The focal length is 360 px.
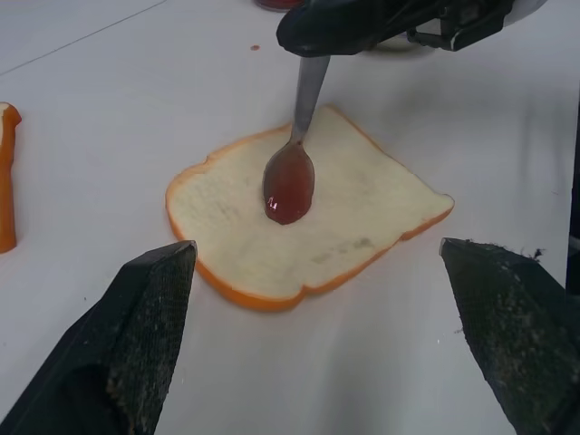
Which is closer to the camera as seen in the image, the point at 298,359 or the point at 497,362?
the point at 497,362

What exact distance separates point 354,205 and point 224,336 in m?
0.097

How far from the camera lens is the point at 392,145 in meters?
0.252

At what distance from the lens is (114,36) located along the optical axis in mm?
305

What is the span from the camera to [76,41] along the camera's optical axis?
297mm

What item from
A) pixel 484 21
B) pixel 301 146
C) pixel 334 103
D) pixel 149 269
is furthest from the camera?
pixel 334 103

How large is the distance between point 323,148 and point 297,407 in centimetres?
14.8

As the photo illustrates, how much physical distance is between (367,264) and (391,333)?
0.118ft

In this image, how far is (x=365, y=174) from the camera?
21.5 centimetres

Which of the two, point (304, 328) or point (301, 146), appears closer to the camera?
point (304, 328)

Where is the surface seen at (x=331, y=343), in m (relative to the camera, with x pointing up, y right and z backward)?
(-0.055, 0.020, -0.162)

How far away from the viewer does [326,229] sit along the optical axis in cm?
18.7

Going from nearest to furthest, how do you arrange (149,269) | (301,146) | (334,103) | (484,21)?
(149,269), (484,21), (301,146), (334,103)

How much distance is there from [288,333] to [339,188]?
0.086m

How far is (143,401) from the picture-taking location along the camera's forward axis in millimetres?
65

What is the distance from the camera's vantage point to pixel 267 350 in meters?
0.158

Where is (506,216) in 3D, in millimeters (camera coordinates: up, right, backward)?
(4, 136, -221)

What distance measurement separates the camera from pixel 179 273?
3.55 inches

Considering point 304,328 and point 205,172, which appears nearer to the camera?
point 304,328

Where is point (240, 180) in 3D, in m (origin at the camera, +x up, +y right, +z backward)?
(0.023, -0.027, -0.203)

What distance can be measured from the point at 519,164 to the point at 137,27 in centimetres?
33.6

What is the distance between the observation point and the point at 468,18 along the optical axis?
0.496ft

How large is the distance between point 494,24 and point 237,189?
5.71 inches
